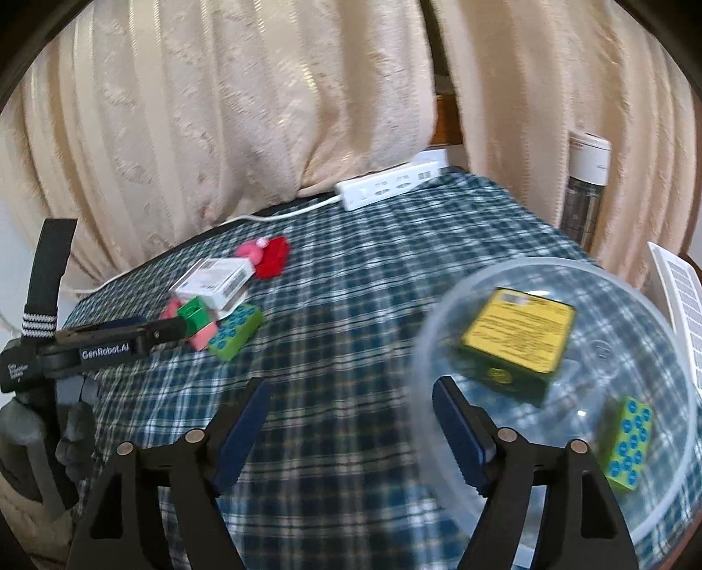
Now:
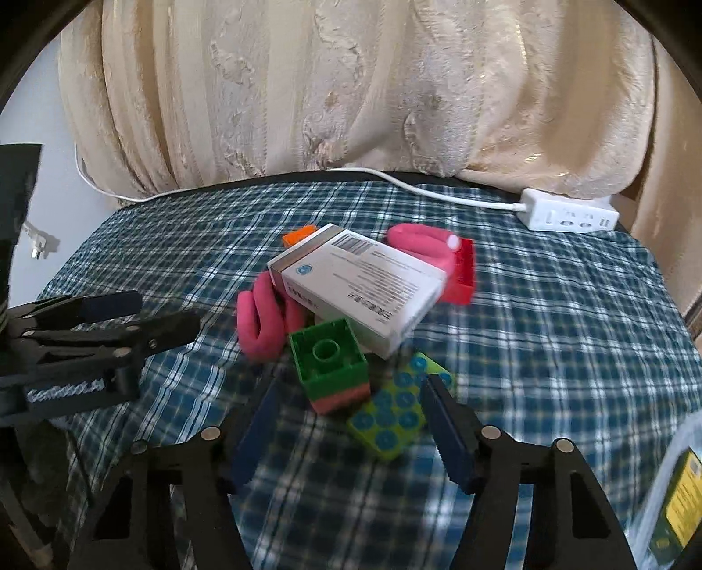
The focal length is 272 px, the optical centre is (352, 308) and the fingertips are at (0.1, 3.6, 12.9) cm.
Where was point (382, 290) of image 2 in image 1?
[215, 278]
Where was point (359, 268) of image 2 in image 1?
[207, 273]
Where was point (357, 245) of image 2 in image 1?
[209, 264]
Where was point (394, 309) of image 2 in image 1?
[217, 284]
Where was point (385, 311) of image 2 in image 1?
[213, 286]
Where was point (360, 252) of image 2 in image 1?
[210, 266]
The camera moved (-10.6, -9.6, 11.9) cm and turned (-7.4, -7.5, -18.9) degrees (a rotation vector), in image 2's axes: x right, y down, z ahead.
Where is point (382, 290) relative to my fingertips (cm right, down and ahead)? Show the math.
Match in image 1: (215, 278)
Lens distortion: too large to triangulate
Depth by eye ~ 15.1 cm
Right of the camera = (x - centre x) * depth / focal length = (382 - 352) * 15.1 / 272 = 1.7 cm
Down from the camera = (y - centre y) * depth / focal length = (290 - 308) * 15.1 / 272 = -1.0 cm
From the fingertips = (right, down, depth) - fingertips = (1.7, -1.0, 15.1) - (0.1, 3.6, 12.9) = (1.6, -4.6, 2.2) cm
If I closed now, would that point be between the fingertips? no
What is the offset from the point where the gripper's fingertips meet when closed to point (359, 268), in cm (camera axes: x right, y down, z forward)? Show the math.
Match in image 1: (207, 273)
Lens distortion: too large to triangulate
Depth by eye ~ 16.5 cm
Right of the camera = (x - centre x) * depth / focal length = (359 - 352) * 16.5 / 272 = 0.4 cm
Down from the camera = (y - centre y) * depth / focal length = (268 - 308) * 16.5 / 272 = -2.4 cm
From the fingertips = (right, down, depth) - fingertips = (0.4, -2.4, 16.5) - (0.1, 3.6, 12.9) = (0.3, -6.0, 3.6) cm
If I closed now, would that point be between the fingertips? no
